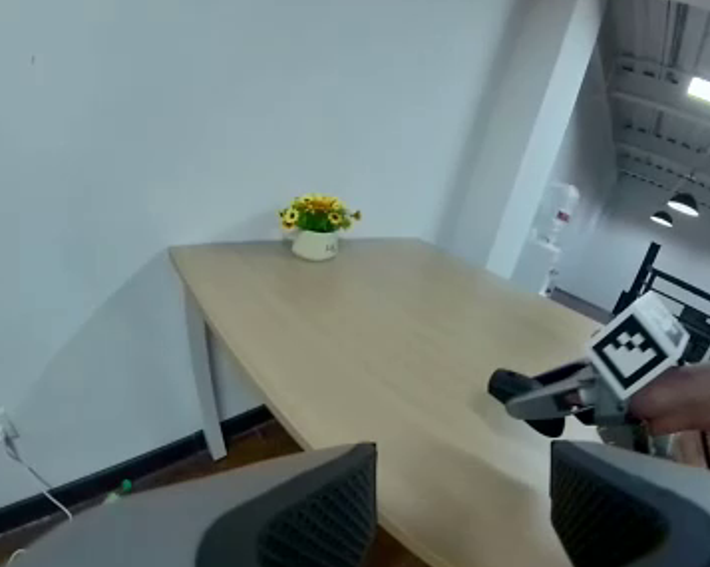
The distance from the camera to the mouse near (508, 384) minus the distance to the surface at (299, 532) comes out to 25 centimeters.
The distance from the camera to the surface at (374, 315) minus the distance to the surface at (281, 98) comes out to -16 centimeters.
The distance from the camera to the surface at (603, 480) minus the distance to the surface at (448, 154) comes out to -126 centimeters.
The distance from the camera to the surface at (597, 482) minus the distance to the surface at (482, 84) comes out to -117 centimeters.
